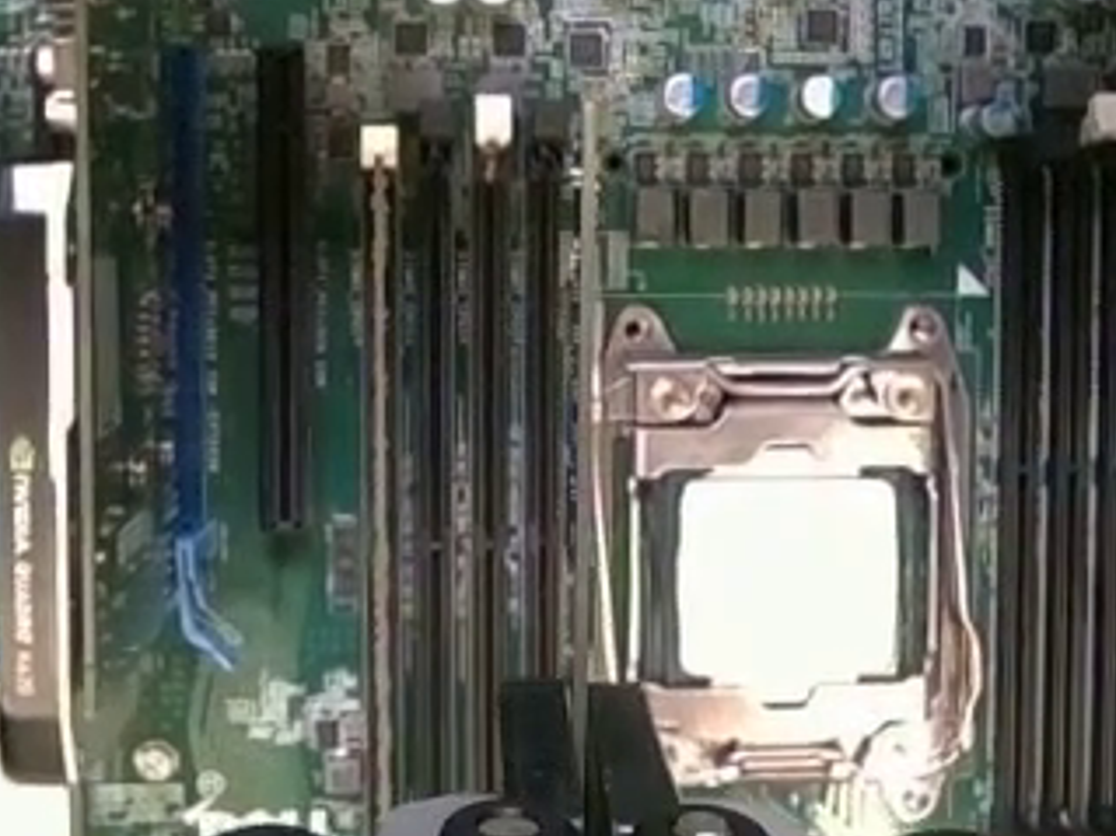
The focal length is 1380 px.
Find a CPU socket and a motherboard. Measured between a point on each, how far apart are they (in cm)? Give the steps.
CPU socket: at (788, 494), depth ≈ 26.3 cm
Motherboard: at (211, 306), depth ≈ 26.2 cm
Offset in the image plane ≈ 11.6 cm
Depth offset = 26.3 − 26.2 = 0.1 cm
Straight-line distance = √(offset in the image plane² + depth offset²) = √(11.6² + 0.1²) = 11.6 cm
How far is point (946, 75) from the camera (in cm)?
26.9
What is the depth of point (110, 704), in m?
0.207
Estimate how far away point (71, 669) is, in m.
0.193
